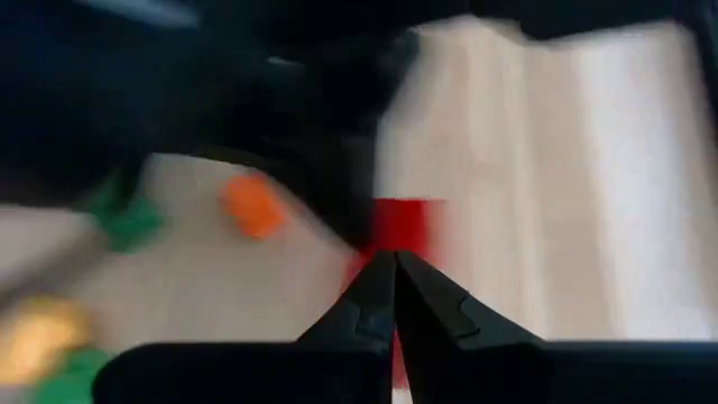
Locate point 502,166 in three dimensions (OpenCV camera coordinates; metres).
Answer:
(0.101, -0.024, 0.243)

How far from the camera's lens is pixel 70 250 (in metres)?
0.21

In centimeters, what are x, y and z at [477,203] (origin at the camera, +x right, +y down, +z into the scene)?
(8.2, 0.1, 23.7)

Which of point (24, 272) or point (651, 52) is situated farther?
point (651, 52)

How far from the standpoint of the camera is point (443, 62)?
255 millimetres

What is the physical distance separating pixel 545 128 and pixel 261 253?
8.22 inches

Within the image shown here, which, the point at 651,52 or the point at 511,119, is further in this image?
the point at 651,52

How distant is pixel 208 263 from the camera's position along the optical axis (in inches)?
8.47

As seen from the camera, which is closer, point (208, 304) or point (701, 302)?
point (208, 304)

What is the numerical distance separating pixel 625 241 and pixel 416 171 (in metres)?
0.15

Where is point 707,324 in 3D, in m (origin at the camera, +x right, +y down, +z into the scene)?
(0.231, 0.079, 0.234)

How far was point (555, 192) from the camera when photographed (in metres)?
0.24

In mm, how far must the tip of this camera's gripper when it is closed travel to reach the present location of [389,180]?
130

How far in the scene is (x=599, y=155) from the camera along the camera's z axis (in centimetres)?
25.1

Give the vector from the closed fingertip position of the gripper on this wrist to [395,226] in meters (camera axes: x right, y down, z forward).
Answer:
(0.005, -0.010, 0.018)

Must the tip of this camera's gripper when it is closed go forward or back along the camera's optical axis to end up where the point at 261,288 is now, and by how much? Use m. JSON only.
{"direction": "forward", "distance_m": 0.105}

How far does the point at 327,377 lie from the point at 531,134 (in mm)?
257

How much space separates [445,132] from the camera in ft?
0.80

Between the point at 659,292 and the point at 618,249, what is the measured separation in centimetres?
3.7

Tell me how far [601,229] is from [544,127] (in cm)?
7.8

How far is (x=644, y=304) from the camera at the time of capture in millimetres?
233

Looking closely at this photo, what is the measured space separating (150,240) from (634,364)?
0.23 m

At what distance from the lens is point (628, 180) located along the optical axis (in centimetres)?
25.0

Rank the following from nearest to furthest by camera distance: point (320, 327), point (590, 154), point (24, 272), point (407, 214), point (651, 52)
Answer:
point (320, 327) < point (407, 214) < point (24, 272) < point (590, 154) < point (651, 52)

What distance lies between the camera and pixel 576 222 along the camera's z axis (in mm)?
240

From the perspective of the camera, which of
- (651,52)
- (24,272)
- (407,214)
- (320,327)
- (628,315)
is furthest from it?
(651,52)

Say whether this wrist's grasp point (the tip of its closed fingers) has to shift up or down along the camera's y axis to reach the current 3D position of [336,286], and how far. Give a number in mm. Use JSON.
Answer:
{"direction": "down", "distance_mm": 32}
